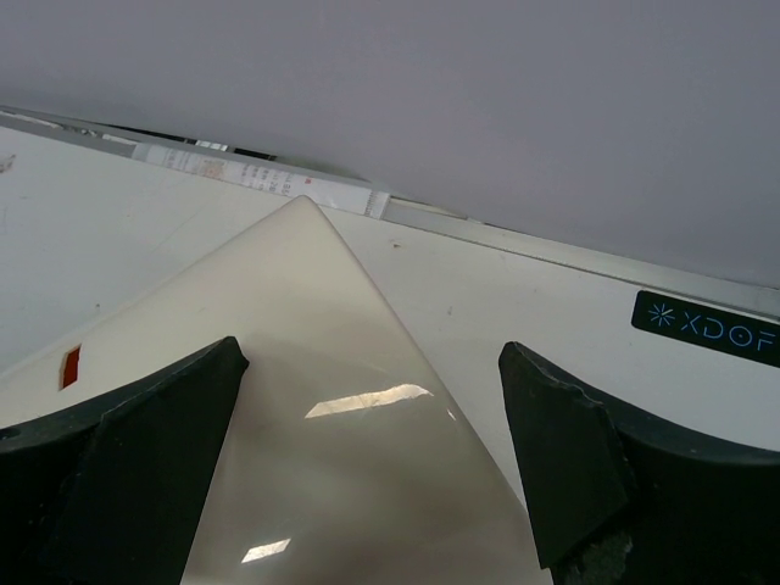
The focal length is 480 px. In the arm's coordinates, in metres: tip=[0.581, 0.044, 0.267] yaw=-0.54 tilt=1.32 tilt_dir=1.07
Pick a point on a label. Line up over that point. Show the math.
Label: at (719, 329)
Spot straight below the gripper: (371, 354)
Error right in the image: about 0.225 m
Error up in the image: about 0.087 m
Image right, in the arm's axes = (cos(yaw), sin(yaw)) = (cos(-0.54), sin(-0.54)) = (0.858, -0.514)
Image up, in the arm's axes = (-sin(yaw), cos(yaw)) = (0.514, 0.858)
Move = error right * image right + error up * image up = 0.225 * (0.858, -0.514) + 0.087 * (0.514, 0.858) = (0.238, -0.041) m
New position = tip + move = (0.581, 0.044) + (0.238, -0.041) = (0.819, 0.003) m
Distance to move = sqrt(0.238^2 + (-0.041)^2) = 0.242 m
Already lined up (within 0.02 m)? 0.242 >= 0.02, so no
